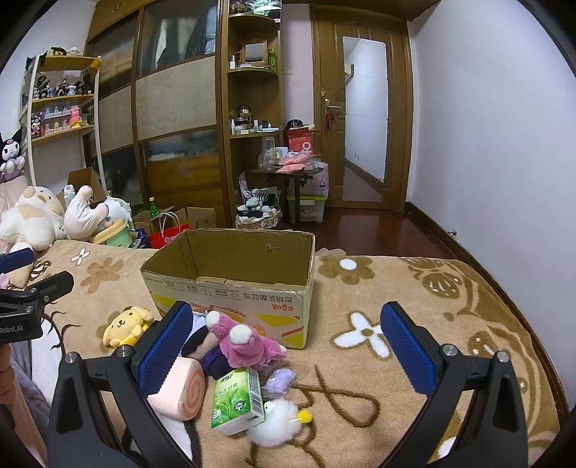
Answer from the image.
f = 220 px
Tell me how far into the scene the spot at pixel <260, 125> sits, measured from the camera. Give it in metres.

1.399 metres, roughly.

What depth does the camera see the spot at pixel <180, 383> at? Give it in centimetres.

About 18.3 centimetres from the camera.

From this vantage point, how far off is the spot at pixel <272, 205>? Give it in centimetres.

The camera is 149.7 centimetres from the spot at pixel <272, 205>.

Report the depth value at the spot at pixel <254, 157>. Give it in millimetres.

I'd estimate 1477 millimetres.

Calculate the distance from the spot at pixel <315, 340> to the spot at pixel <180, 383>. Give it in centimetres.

It's about 19.4 centimetres.

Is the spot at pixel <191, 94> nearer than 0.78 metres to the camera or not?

No.

